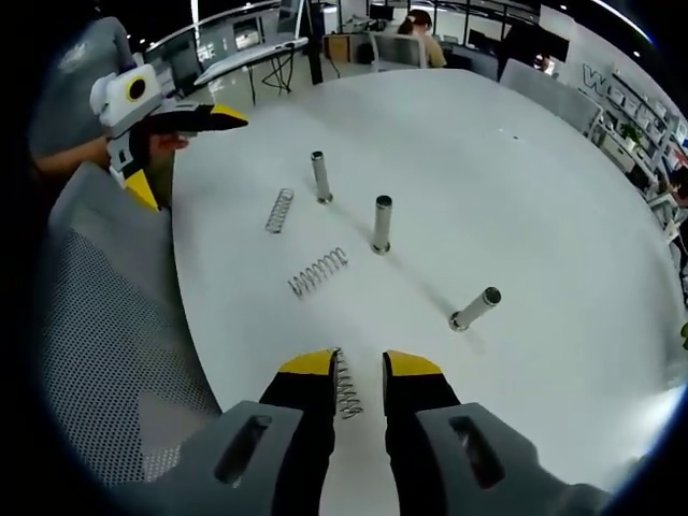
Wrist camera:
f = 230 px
The estimated depth of the spot at (358,262) from the camera is nineteen centimetres.
Looking through the camera, the spot at (535,219) is about twenty-one centimetres away.
Between the spot at (434,338) and the spot at (358,262), the distance is nine centimetres.
